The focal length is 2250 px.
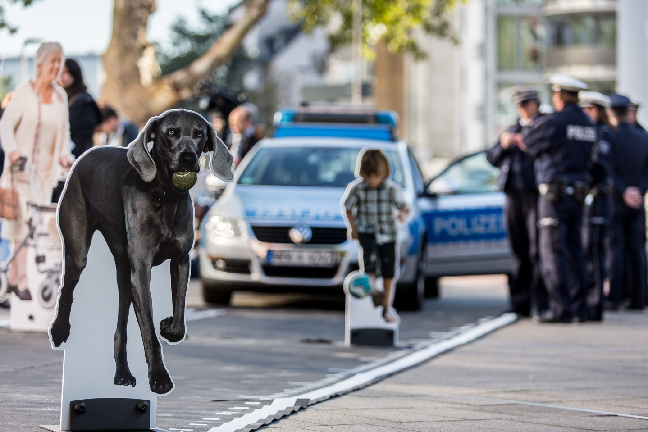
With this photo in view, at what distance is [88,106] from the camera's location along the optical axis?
18.5 m

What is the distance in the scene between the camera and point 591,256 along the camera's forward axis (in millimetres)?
22470

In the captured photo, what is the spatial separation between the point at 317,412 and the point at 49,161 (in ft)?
20.2

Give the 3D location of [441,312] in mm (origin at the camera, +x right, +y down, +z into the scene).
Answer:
(1235, 1014, 23657)

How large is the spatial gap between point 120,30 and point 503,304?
75.8ft

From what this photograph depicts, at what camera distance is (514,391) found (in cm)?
1316

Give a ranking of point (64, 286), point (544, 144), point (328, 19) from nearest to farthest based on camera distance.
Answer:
point (64, 286), point (544, 144), point (328, 19)

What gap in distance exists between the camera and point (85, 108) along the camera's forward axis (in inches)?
726

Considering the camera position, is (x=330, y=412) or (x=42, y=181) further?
(x=42, y=181)

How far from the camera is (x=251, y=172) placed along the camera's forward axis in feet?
79.8

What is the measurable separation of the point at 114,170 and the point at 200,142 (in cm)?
41

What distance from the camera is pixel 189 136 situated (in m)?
9.60

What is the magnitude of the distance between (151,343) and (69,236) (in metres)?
0.63

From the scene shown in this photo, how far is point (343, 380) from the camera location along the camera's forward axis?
13734mm

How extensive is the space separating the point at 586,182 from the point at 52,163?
6.39 meters

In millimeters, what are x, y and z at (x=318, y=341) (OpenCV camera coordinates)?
(-41, 986, 17641)

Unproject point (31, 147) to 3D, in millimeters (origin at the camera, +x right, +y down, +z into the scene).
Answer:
(-2193, -511, 16874)

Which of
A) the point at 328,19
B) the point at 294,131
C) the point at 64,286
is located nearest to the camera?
the point at 64,286

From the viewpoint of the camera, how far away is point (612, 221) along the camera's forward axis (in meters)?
24.2

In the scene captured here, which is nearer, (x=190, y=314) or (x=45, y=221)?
(x=45, y=221)

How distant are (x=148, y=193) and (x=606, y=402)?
3738mm

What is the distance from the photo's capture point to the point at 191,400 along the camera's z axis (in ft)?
38.8

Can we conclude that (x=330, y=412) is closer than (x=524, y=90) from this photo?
Yes
